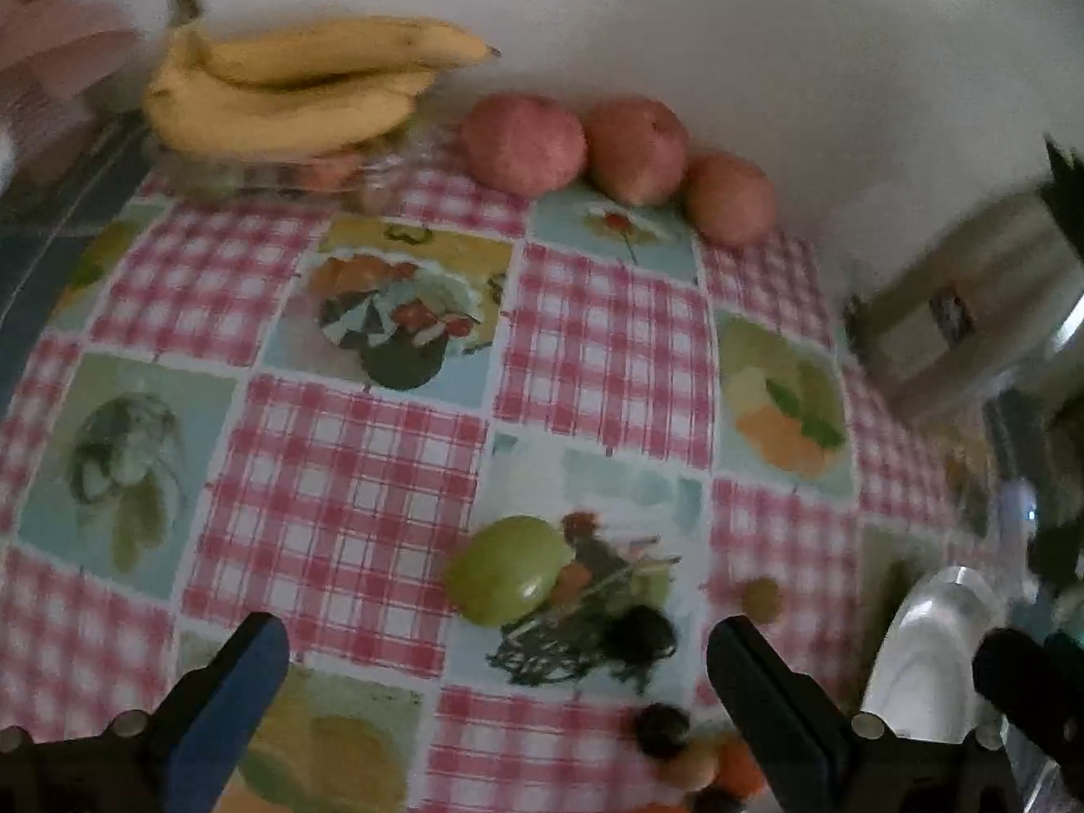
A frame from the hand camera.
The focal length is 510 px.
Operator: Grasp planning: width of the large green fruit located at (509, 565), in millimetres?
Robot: Looks like 50 mm.
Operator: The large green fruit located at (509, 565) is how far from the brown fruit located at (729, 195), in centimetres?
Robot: Close to 28.6 cm.
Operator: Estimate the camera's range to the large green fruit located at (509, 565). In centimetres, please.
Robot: 18.8 cm or so.
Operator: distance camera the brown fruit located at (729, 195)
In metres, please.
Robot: Around 0.280 m.
